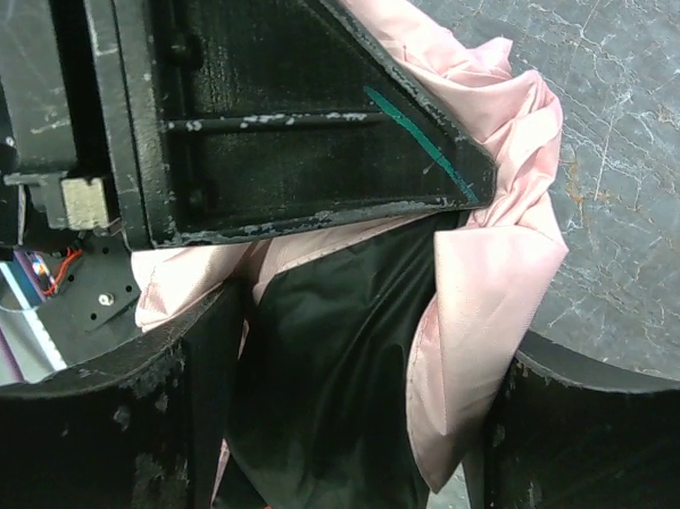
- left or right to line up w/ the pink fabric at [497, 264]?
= right
